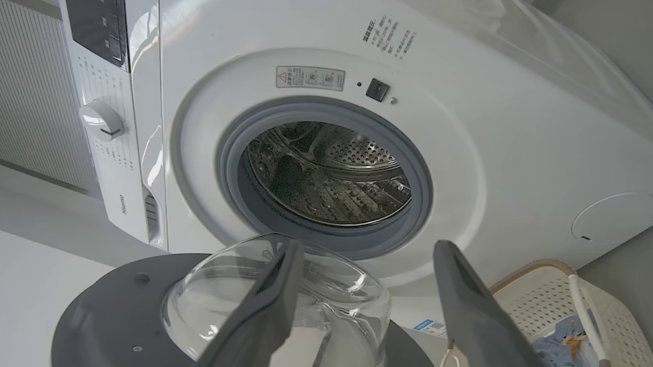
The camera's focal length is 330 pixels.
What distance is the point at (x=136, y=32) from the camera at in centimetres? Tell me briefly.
The estimated depth of the point at (x=136, y=32) from the camera is 38.4 cm.
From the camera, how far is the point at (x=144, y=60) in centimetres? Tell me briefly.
The camera is separated from the point at (x=144, y=60) by 40.7 cm.
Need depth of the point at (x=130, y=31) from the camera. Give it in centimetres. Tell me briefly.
Looking through the camera, the point at (x=130, y=31) is about 38.5 cm away.
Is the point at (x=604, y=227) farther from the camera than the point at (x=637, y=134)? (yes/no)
Yes
